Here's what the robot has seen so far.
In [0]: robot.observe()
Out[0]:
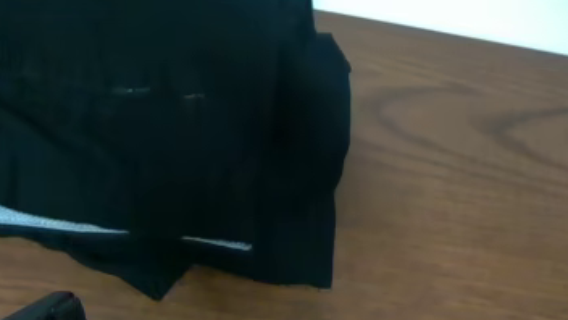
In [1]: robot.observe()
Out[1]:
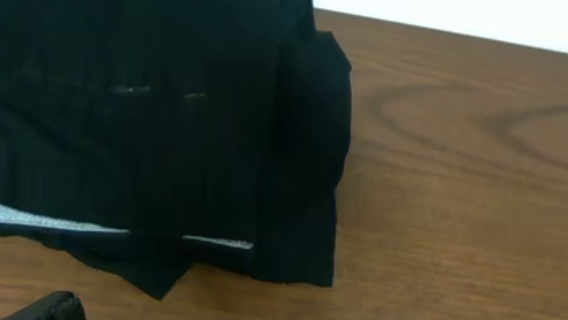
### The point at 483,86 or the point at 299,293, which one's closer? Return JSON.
{"answer": "point at 299,293"}

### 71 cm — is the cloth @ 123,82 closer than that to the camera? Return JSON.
{"answer": true}

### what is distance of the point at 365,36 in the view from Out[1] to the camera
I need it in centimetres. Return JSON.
{"answer_cm": 47.4}

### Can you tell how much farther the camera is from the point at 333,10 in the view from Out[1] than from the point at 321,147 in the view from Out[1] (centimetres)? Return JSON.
{"answer_cm": 9.8}

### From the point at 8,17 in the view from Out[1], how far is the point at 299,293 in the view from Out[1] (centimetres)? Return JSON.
{"answer_cm": 26.8}

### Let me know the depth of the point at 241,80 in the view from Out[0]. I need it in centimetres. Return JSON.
{"answer_cm": 37.4}

